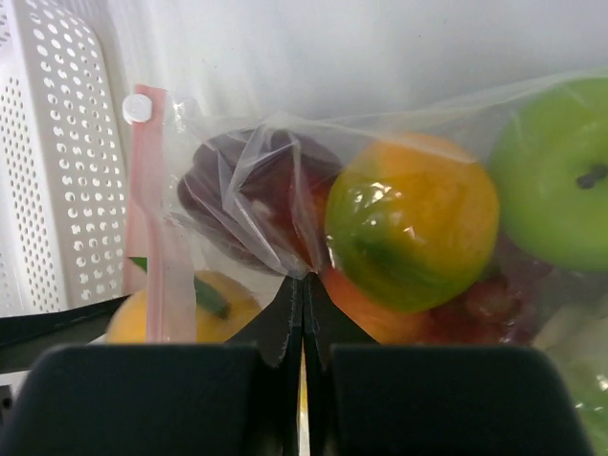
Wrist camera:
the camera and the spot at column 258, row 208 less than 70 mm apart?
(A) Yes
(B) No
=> B
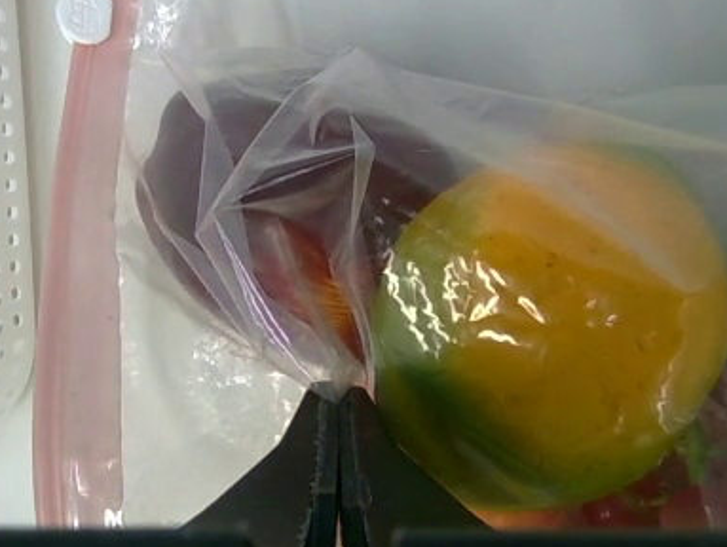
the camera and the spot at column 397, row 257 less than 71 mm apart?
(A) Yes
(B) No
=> B
